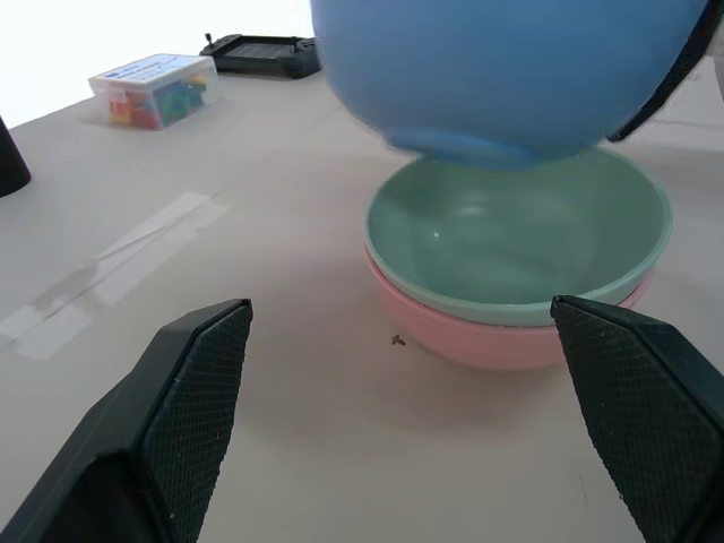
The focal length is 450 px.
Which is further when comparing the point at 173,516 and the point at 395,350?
the point at 395,350

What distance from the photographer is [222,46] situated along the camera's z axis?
733 mm

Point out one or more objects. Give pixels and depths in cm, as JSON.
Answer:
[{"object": "pink bowl", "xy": [476, 341], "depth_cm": 17.7}, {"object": "green bowl", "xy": [515, 242], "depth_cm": 26.7}]

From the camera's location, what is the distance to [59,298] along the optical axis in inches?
12.56

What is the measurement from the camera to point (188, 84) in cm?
59.0

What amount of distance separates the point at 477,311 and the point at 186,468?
12.4cm

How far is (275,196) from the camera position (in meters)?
0.393

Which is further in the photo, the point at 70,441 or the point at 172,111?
the point at 172,111

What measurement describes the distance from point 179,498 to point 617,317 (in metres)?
0.078

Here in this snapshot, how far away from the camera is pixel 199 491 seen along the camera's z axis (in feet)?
0.233

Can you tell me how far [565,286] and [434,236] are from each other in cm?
7.8

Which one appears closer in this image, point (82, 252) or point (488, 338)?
point (488, 338)

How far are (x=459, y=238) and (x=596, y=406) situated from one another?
7.73 inches

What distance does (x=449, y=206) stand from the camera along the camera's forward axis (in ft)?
0.896

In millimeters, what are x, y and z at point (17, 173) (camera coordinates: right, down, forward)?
(-365, -108, 467)

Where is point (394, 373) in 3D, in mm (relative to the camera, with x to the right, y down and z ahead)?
(17, 51, 228)

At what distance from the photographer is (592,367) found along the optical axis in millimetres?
86

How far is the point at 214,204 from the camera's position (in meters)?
0.395
